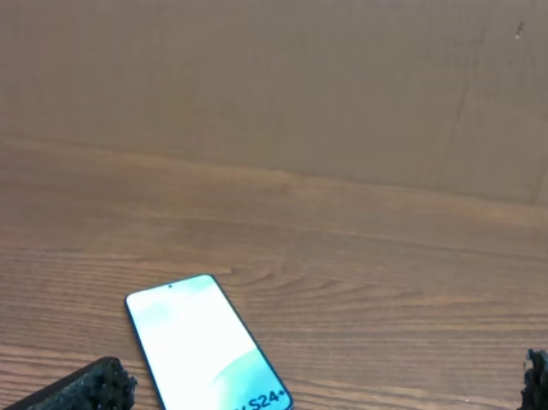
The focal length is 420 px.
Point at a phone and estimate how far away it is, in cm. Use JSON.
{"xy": [225, 399], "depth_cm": 26.7}
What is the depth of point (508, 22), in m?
0.521
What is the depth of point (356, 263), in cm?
43.4
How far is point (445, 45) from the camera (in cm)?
53.7
